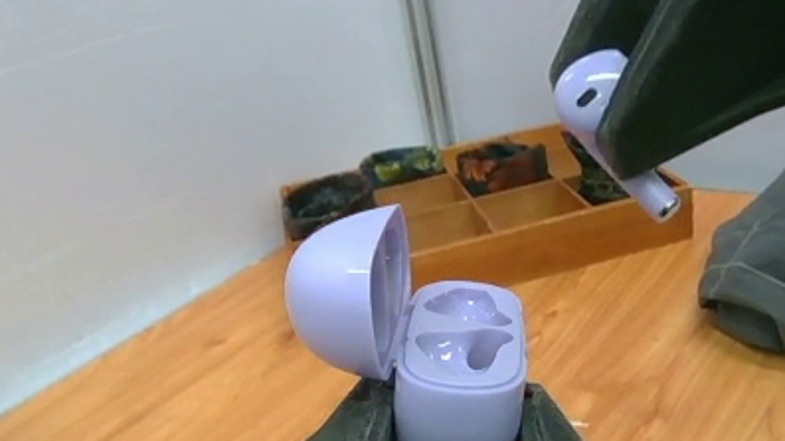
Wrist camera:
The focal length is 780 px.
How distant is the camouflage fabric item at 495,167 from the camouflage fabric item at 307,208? 18.2 cm.
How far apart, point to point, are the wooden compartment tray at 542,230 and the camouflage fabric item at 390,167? 21.2 cm.
